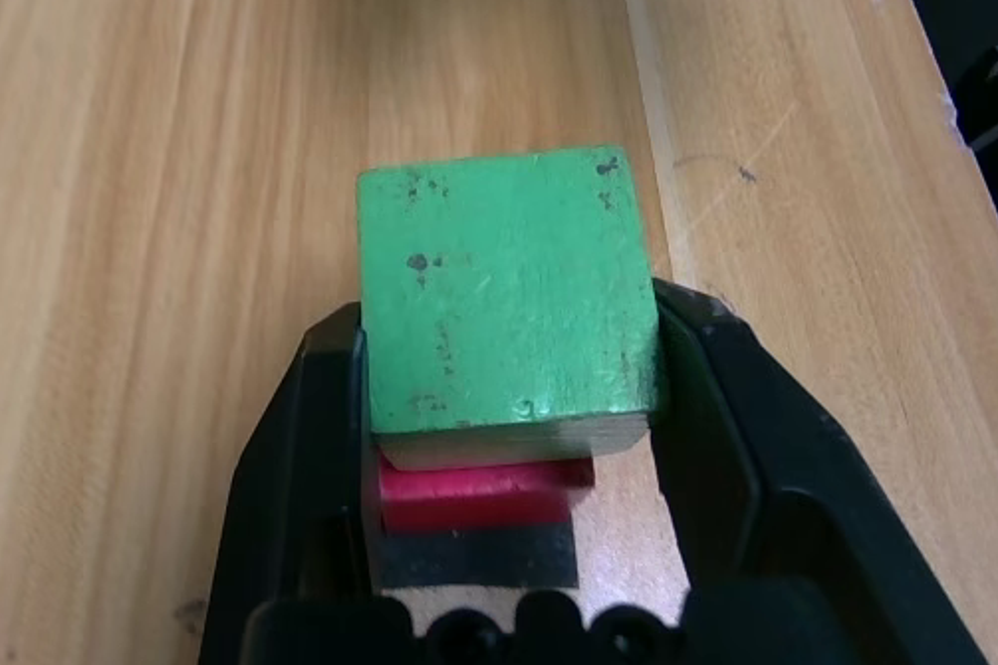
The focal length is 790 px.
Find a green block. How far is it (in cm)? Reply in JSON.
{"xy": [508, 304], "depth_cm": 11.1}
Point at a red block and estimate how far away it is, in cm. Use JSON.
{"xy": [530, 493], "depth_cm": 13.8}
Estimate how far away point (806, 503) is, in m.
0.078
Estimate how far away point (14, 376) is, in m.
0.194
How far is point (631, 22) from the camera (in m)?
0.245
